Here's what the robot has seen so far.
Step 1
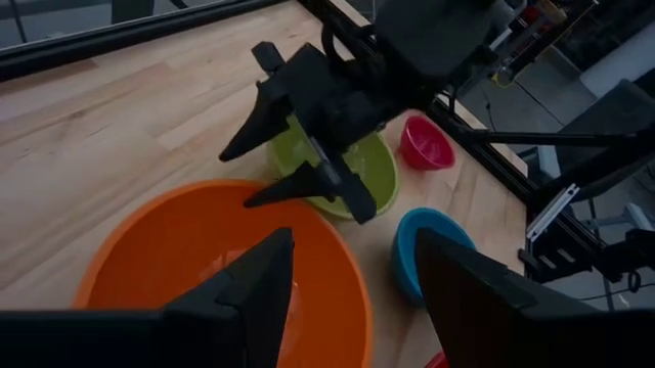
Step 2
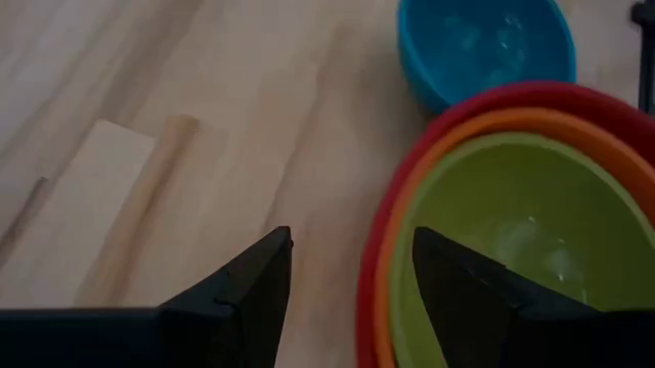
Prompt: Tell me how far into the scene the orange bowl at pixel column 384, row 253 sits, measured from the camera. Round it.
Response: Approx. 0.17 m.

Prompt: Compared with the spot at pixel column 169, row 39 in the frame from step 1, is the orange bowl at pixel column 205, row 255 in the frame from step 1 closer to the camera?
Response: Yep.

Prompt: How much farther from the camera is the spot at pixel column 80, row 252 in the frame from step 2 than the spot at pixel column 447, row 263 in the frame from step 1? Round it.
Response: 0.13 m.

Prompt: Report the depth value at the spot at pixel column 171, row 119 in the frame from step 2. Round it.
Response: Approx. 0.25 m.

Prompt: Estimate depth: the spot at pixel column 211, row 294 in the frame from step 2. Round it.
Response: Approx. 0.06 m.

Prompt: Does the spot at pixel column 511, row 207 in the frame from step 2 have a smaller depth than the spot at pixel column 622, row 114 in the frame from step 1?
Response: Yep.

